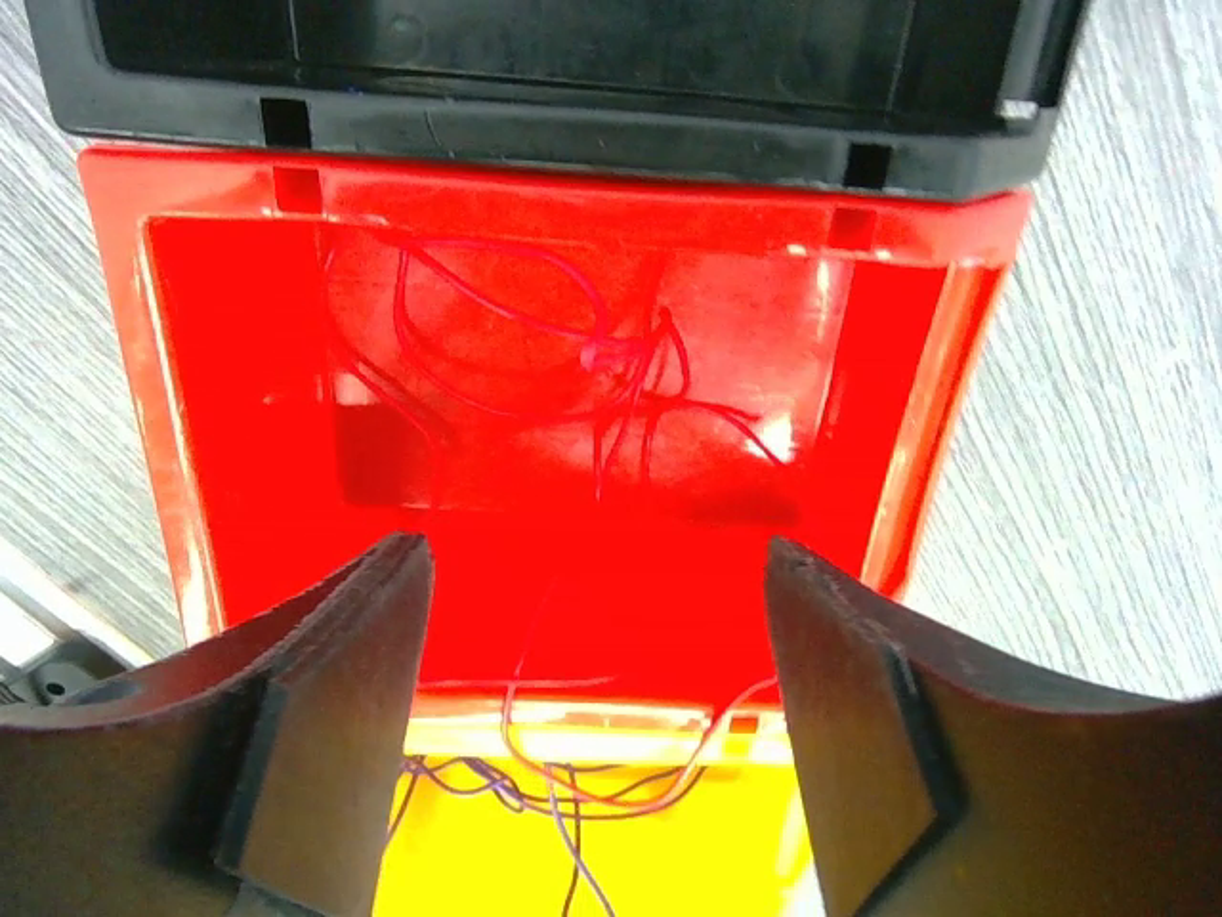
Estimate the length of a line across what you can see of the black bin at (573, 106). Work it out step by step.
Physical span ≈ 17.6 cm
Edge pixels: (48, 100), (1060, 100)
Apparent span = 1060 − 48 = 1012 px
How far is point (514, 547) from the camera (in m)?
0.219
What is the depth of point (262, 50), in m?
0.167
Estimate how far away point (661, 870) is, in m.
0.256
